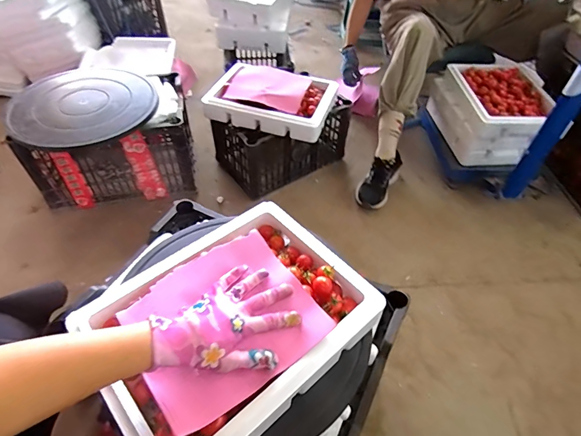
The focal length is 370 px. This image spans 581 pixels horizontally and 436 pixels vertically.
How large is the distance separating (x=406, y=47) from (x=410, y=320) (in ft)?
2.724

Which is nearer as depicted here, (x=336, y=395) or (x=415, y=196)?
(x=336, y=395)

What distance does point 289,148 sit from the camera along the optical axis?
1.168m

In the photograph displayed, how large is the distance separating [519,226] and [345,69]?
2.942 ft

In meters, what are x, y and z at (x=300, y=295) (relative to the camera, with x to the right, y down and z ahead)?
(0.014, 0.106, 0.508)

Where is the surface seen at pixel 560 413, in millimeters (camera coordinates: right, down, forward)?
(580, 420, 797)

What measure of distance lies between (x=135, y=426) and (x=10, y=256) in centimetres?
93.8

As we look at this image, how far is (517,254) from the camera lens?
106.2cm

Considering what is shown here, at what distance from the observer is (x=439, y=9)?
1434mm

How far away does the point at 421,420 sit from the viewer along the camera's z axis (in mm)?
780

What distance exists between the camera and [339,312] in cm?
52.0

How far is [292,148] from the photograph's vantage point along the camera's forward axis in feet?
3.846

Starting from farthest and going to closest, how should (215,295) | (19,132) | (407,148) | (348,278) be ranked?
(407,148), (19,132), (348,278), (215,295)

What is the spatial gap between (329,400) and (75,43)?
5.725 feet

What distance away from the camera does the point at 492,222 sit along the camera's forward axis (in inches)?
45.33

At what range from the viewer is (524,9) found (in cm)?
137.9

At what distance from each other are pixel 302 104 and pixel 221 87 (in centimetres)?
26.4

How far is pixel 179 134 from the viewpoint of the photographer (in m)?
1.058

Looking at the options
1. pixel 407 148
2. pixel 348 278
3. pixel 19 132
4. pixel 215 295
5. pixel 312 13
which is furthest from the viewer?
pixel 312 13

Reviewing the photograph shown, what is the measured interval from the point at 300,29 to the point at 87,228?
176.4cm

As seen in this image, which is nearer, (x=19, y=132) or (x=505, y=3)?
(x=19, y=132)

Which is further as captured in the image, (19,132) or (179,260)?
(19,132)

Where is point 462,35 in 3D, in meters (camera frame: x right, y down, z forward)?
(0.677, -0.719, 1.465)
